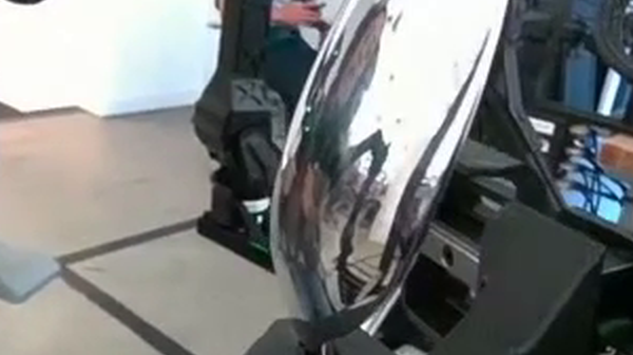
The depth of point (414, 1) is 4.2in.
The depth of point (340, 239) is 4.1in.
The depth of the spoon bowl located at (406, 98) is 4.2in.
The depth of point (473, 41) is 4.2in.
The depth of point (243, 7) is 24.5in.
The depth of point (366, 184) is 4.1in.
